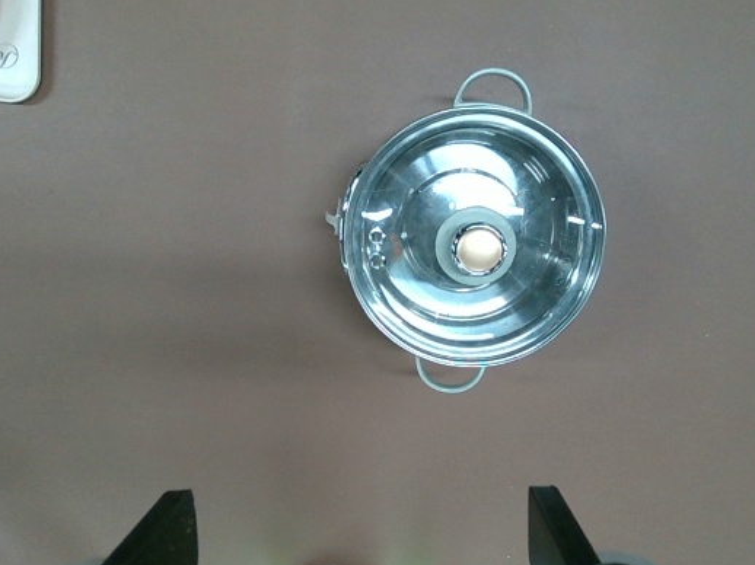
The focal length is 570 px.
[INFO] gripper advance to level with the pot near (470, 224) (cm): 33
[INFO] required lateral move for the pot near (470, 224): right
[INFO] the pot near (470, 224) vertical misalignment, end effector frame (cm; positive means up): 8
